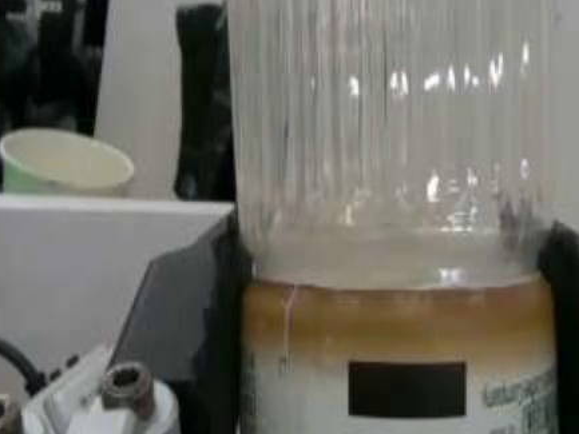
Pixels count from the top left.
Find the distance between the spot at pixel (94, 150) and the spot at pixel (42, 183). Give it in m.
0.23
Report the point-to-point distance between the spot at pixel (166, 215) and the spot at pixel (211, 152). Give it in m.
0.58
So how far is the spot at pixel (142, 146) from the spot at pixel (123, 136)? Give it in m.
0.14
what depth is the spot at pixel (123, 136) at
Give it in m.
1.89
